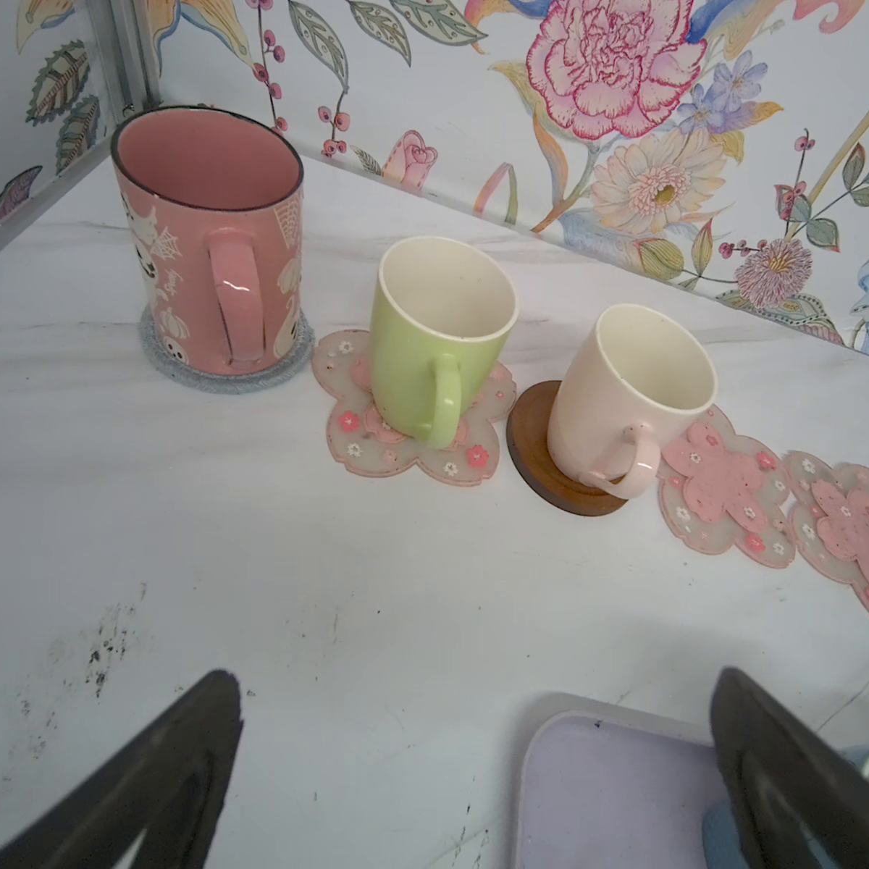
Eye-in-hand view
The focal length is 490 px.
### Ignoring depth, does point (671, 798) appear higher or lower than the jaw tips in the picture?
Lower.

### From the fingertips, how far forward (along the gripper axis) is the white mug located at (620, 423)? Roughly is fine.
Roughly 7 inches.

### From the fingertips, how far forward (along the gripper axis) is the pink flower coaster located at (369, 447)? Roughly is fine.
Roughly 9 inches.

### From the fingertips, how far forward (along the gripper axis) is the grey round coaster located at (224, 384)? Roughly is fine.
Roughly 9 inches.

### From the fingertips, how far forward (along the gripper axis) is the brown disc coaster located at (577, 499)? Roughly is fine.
Roughly 9 inches.

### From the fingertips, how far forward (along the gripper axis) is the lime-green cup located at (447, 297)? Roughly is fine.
Roughly 10 inches.

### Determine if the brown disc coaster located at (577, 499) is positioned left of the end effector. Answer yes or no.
no

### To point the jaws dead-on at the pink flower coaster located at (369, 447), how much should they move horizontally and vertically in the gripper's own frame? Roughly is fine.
Left: 3 inches, then down: 3 inches.

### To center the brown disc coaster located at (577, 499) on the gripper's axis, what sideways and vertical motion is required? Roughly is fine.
Right: 3 inches, then down: 4 inches.

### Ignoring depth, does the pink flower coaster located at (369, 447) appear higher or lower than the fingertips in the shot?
Higher.

